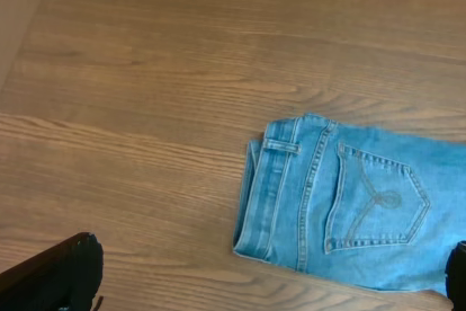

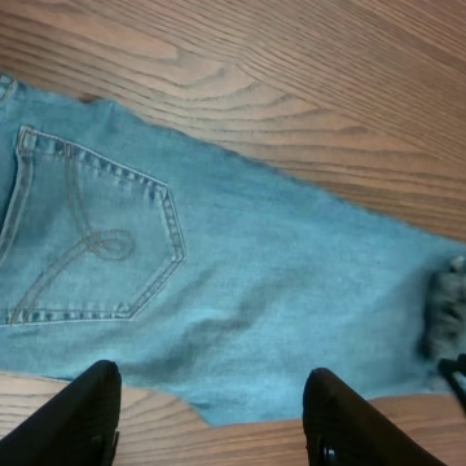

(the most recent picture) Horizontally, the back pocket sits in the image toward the left.
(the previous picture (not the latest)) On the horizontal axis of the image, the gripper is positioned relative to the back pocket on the left.
